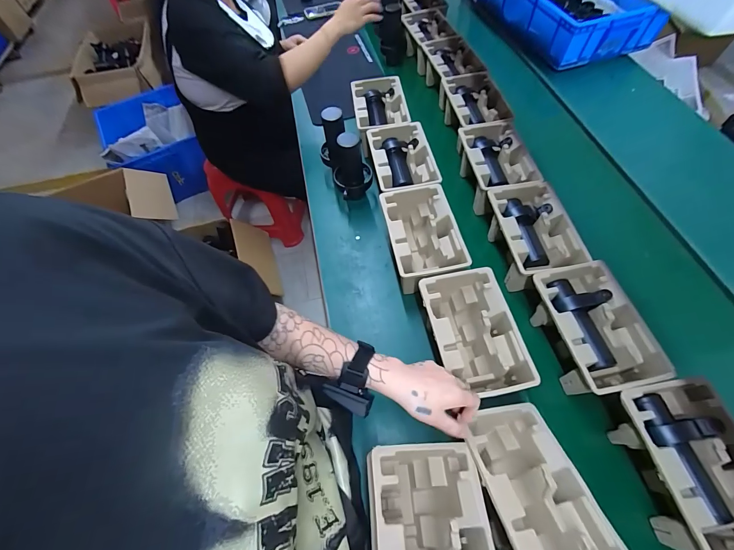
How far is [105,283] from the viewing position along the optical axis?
0.185m

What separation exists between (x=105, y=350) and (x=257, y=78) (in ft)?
3.384

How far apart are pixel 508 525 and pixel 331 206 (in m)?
0.754

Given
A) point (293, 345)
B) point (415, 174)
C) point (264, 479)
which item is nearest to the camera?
point (264, 479)

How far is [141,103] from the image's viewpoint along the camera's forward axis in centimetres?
199.2

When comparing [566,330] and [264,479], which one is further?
[566,330]

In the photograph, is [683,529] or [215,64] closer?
[683,529]

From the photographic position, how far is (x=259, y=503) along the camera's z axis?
0.684 ft

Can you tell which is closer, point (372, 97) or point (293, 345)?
point (293, 345)

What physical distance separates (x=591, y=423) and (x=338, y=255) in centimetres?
61.5

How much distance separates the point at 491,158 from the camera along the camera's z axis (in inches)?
32.56

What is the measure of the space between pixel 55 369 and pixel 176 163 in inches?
77.90

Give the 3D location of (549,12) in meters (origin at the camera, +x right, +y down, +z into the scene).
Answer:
(0.615, -0.887, 1.073)

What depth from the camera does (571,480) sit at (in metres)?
0.438

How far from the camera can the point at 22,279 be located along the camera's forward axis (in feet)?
0.511

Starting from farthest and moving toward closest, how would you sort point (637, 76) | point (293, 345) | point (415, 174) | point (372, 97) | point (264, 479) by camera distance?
point (637, 76) → point (372, 97) → point (415, 174) → point (293, 345) → point (264, 479)

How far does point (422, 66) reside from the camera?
110.6 centimetres

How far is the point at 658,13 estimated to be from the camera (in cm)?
102.8

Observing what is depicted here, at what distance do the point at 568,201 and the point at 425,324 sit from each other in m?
1.092

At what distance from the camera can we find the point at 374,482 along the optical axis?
41.2 cm

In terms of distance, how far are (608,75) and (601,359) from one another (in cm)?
112.1

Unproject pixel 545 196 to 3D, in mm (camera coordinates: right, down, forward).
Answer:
(397, -173, 705)

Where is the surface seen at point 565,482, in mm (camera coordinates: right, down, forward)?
(276, 288, 442)
